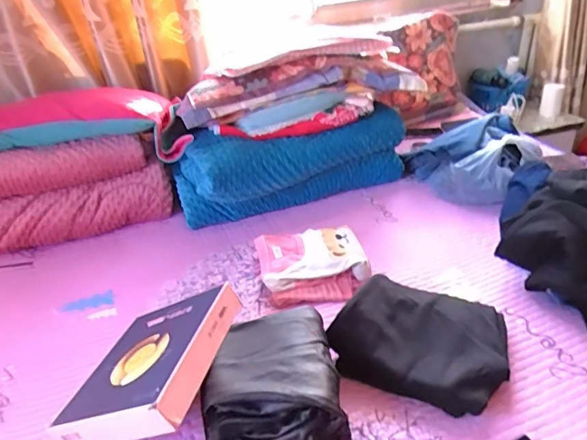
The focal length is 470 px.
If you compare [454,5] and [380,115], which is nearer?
[380,115]

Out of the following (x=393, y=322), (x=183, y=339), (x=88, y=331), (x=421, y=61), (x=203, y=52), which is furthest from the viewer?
(x=421, y=61)

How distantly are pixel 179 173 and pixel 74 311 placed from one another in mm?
471

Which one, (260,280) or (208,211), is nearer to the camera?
(260,280)

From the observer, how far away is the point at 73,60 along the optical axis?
1.346 m

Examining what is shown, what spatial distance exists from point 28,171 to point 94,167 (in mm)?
152

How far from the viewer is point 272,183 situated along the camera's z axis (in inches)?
48.64

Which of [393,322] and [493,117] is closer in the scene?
[393,322]

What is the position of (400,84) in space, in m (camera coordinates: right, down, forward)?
(0.303, -0.386, 1.327)

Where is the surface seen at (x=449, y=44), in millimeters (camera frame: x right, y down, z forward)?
(614, -688, 1830)

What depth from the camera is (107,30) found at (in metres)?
1.251

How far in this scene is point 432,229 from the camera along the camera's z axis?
3.901ft

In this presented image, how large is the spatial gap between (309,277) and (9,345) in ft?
2.033

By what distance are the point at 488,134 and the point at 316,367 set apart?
2.868 feet

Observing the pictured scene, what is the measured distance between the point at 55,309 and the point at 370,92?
0.949 metres

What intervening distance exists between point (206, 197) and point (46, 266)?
1.426 ft

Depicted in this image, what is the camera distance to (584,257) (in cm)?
83.2

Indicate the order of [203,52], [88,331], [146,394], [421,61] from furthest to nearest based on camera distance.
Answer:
[421,61] → [203,52] → [88,331] → [146,394]

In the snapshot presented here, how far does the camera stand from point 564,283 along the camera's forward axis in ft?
2.680

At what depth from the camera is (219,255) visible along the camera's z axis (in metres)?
1.147

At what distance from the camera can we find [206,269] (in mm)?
1111

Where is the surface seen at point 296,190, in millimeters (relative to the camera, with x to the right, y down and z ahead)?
(7, -81, 1277)

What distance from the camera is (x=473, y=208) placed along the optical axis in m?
1.247
